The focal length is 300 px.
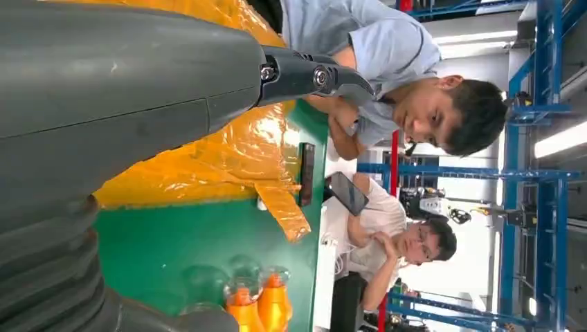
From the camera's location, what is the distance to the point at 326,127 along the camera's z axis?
92.9 centimetres

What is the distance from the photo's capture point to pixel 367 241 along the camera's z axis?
138.5 cm

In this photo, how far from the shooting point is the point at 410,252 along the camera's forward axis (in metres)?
1.258
